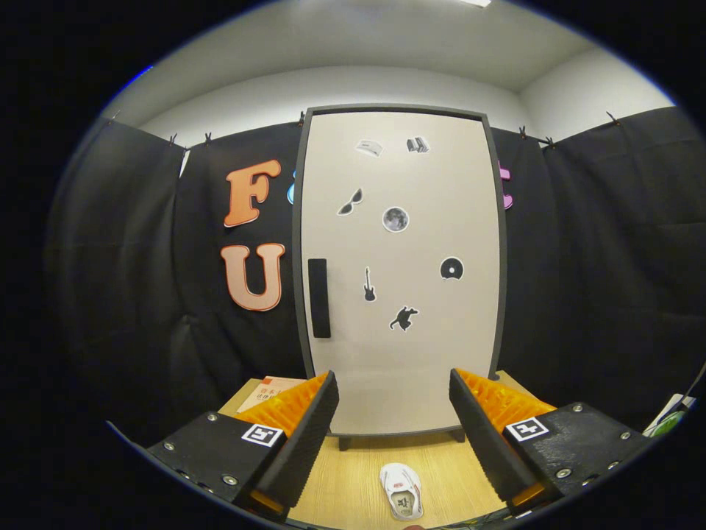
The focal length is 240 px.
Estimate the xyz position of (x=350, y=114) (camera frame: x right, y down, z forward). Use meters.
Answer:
(-0.020, -0.351, 0.402)

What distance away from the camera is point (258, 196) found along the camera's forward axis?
1.023 meters

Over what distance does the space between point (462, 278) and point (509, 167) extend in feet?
3.465

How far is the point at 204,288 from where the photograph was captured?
1.047m

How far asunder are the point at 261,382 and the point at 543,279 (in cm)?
142.2

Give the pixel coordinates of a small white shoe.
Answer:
(403, 491)

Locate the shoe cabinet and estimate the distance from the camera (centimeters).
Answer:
(401, 272), 40.5 centimeters

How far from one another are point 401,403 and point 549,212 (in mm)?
1295

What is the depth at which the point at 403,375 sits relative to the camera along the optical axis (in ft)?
1.336

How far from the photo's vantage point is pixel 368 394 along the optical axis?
0.412 metres

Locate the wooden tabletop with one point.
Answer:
(346, 478)

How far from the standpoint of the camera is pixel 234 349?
1.043 meters

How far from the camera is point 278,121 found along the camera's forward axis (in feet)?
3.662

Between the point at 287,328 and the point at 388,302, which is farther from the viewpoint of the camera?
the point at 287,328

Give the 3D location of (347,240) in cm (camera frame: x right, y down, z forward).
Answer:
(-1.0, -4.8, 40.8)

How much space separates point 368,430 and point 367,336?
0.899 feet

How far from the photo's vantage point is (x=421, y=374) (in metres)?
0.405

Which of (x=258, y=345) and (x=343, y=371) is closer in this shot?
(x=343, y=371)

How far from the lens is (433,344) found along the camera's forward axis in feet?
1.324
